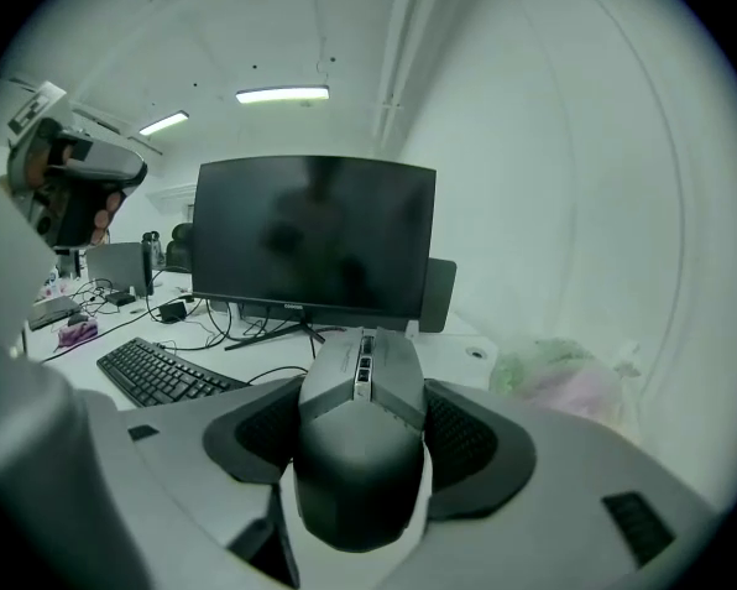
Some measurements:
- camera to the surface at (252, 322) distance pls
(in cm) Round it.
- Maybe 56 centimeters.
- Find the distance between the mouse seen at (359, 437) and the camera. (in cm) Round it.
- It's about 7 centimeters away.
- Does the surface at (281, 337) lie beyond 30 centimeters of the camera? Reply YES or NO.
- YES
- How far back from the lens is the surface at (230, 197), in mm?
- Maybe 363 millimeters.
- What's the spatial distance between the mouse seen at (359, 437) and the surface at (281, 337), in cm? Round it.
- About 50 centimeters.
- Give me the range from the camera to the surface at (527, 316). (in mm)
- Somewhere near 502 millimeters.
